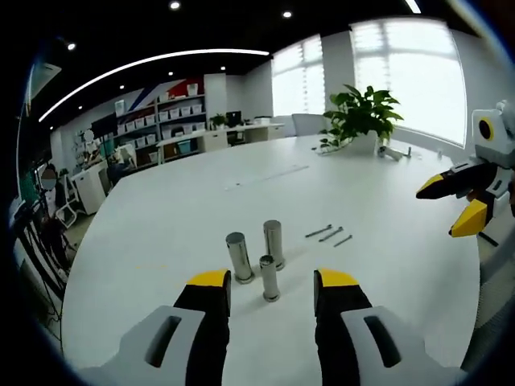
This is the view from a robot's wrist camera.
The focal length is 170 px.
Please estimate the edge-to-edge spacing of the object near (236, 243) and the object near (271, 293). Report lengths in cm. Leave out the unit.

2.5

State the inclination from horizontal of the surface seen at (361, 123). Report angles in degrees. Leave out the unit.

68

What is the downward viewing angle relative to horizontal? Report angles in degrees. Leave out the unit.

25

